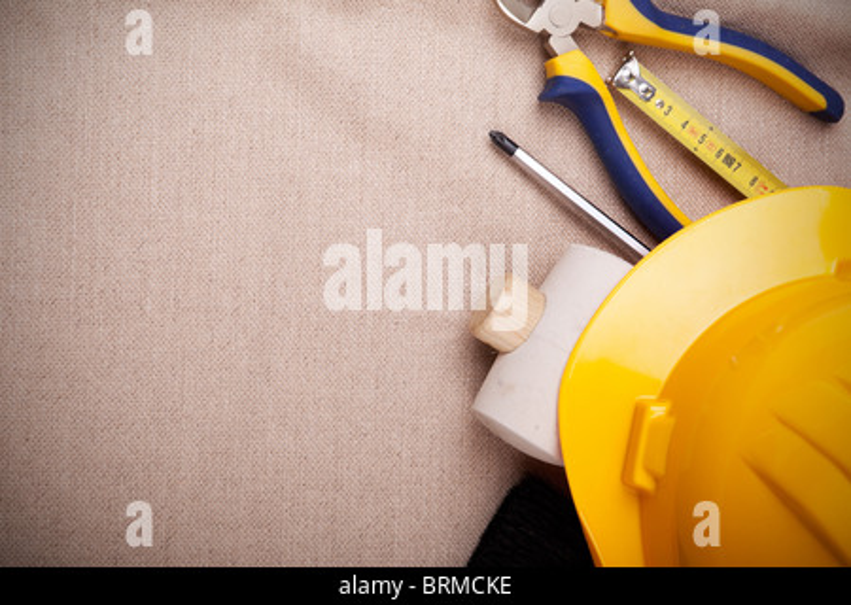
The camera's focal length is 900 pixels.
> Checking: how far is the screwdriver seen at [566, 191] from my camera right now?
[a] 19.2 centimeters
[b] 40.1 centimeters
[b]
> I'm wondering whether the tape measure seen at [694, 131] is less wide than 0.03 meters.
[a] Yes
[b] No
[a]
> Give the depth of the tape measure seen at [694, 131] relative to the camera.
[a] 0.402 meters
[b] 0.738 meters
[a]
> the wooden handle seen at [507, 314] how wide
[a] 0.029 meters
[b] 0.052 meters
[a]
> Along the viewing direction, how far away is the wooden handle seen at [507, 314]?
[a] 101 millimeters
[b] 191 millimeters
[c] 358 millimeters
[c]
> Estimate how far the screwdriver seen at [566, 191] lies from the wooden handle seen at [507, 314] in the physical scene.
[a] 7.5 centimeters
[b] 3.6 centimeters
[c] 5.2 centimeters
[a]
